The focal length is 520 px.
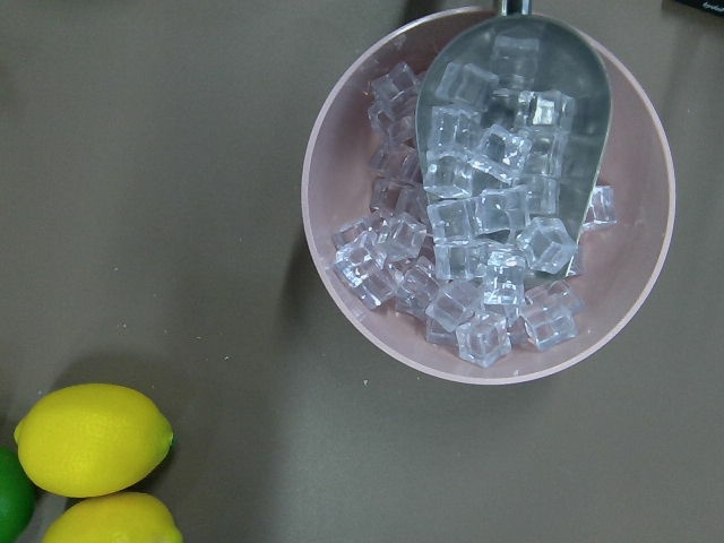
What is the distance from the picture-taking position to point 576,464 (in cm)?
37.8

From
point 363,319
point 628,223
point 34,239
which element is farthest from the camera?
point 34,239

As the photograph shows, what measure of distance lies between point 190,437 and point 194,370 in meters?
0.05

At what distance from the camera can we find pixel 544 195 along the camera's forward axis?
29.2 centimetres

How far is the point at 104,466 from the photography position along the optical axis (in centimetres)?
30.8

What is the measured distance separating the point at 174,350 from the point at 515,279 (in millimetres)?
234

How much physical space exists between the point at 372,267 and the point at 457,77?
0.11 metres

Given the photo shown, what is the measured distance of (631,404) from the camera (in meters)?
0.38

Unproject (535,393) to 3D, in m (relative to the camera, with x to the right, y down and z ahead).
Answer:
(0.124, 0.089, 0.377)

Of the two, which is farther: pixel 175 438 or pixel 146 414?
pixel 175 438

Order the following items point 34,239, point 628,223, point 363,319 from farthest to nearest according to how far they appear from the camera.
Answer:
point 34,239 → point 628,223 → point 363,319

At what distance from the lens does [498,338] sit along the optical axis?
29.8 centimetres

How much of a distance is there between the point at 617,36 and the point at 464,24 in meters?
0.17

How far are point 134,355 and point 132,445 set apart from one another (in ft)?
0.23

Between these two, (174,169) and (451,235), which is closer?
(451,235)

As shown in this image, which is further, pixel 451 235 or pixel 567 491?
pixel 567 491

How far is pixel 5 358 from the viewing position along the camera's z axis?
35.9 cm

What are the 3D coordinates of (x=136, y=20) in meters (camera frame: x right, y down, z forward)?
(-0.158, -0.173, 0.363)

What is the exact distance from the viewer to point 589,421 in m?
0.38

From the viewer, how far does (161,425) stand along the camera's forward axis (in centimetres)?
33.4

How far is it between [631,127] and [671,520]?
0.946 ft

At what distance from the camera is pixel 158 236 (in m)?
0.36

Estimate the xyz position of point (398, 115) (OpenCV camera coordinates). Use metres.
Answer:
(0.021, -0.092, 0.312)
